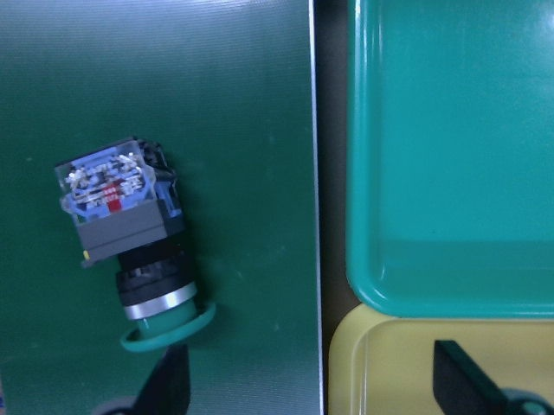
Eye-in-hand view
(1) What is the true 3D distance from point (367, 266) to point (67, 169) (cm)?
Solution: about 14.6 cm
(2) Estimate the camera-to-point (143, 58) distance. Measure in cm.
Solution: about 16.4 cm
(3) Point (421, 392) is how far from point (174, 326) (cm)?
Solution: about 17.3 cm
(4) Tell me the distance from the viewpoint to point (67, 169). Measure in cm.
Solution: about 15.5 cm
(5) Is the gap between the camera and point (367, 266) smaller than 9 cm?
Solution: no
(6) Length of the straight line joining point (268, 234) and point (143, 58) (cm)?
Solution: about 8.9 cm
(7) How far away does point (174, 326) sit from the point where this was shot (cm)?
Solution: about 15.5 cm
